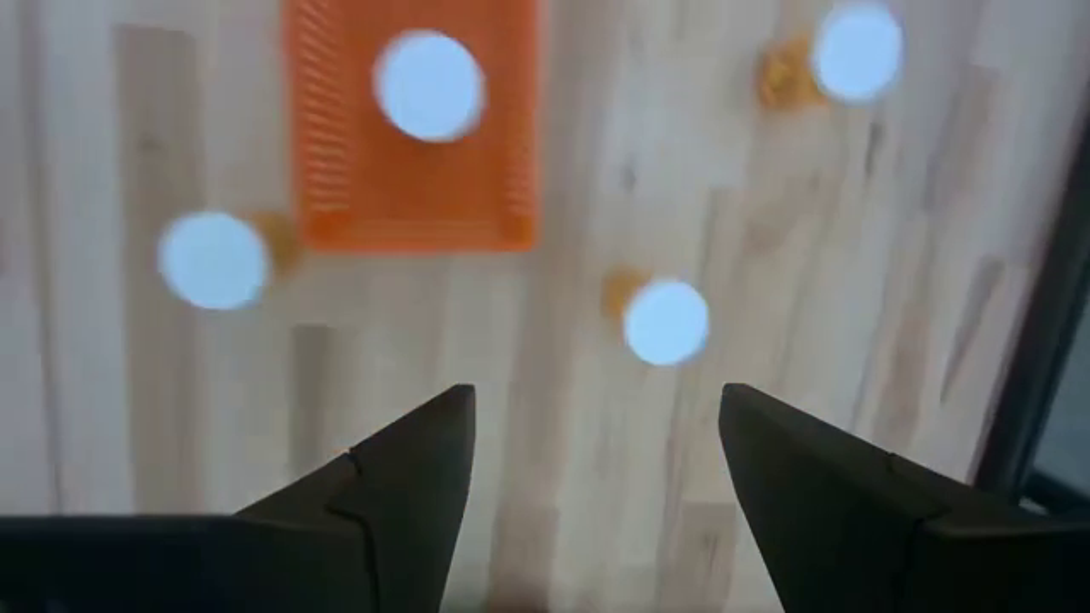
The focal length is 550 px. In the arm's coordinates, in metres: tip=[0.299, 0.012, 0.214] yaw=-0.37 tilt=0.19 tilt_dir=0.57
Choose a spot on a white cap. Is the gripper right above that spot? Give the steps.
White cap: at (430, 77)
Spot straight below the gripper: (523, 261)
Error right in the picture ≈ -0.045 m
Error up in the picture ≈ 0.090 m
Picture right, in the arm's axes = (cos(yaw), sin(yaw)) = (cos(-0.37), sin(-0.37)) = (0.932, -0.362)
Picture up, in the arm's axes = (-sin(yaw), cos(yaw)) = (0.362, 0.932)
Move = error right · picture right + error up · picture up = -0.045 · (0.932, -0.362) + 0.090 · (0.362, 0.932) = (-0.009, 0.100) m
Goal = tip + move = (0.299, 0.012) + (-0.009, 0.100) = (0.290, 0.112) m
Length of the move = √((-0.009)² + 0.100²) = 0.100 m
Lined up (within 0.02 m)? 0.100 ≥ 0.02, so no
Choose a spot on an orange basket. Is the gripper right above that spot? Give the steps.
Orange basket: at (395, 193)
Spot straight below the gripper: (523, 261)
Error right in the picture ≈ -0.073 m
Error up in the picture ≈ 0.040 m
Picture right, in the arm's axes = (cos(yaw), sin(yaw)) = (cos(-0.37), sin(-0.37)) = (0.932, -0.362)
Picture up, in the arm's axes = (-sin(yaw), cos(yaw)) = (0.362, 0.932)
Move = error right · picture right + error up · picture up = -0.073 · (0.932, -0.362) + 0.040 · (0.362, 0.932) = (-0.054, 0.064) m
Goal = tip + move = (0.299, 0.012) + (-0.054, 0.064) = (0.245, 0.076) m
Length of the move = √((-0.054)² + 0.064²) = 0.084 m
Lined up (within 0.02 m)? 0.084 ≥ 0.02, so no
